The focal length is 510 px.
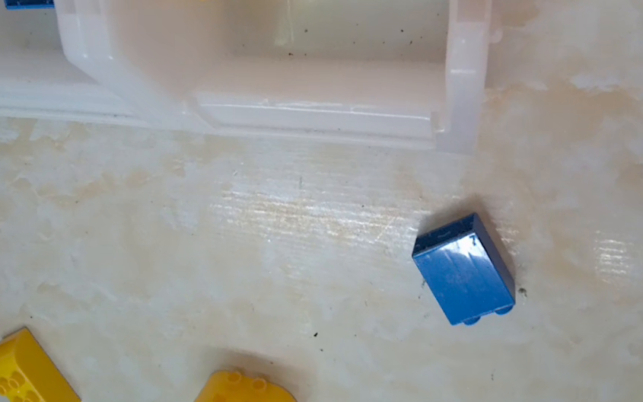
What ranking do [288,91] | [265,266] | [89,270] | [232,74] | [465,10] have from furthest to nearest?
[89,270]
[265,266]
[232,74]
[288,91]
[465,10]

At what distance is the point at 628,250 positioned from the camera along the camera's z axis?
0.706ft

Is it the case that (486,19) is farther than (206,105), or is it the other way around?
(206,105)

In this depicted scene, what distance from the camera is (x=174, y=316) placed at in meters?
0.317

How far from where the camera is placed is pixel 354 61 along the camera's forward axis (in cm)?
21.2

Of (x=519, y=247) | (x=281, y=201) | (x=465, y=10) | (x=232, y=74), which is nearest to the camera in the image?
(x=465, y=10)

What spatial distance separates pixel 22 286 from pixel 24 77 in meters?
0.179

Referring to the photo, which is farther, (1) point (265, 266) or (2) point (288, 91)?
(1) point (265, 266)

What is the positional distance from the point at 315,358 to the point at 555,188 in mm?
158

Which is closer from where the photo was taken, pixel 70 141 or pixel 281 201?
pixel 281 201

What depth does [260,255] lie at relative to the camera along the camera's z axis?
0.278 metres

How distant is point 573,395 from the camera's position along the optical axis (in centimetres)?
25.5

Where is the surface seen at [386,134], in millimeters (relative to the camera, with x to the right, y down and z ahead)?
(25, -24, 187)

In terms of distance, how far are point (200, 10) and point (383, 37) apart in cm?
7.4

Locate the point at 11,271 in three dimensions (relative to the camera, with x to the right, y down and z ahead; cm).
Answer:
(-20.3, 4.2, 34.8)

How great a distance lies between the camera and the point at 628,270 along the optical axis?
0.719 feet

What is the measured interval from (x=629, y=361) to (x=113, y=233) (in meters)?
0.276

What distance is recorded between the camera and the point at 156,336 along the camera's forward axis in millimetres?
331

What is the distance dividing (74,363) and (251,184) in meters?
0.205

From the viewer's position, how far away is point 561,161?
0.208 metres

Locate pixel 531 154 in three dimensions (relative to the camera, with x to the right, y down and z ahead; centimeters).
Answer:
(8.8, -1.9, 21.1)

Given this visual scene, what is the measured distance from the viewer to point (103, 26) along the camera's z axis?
15.5cm
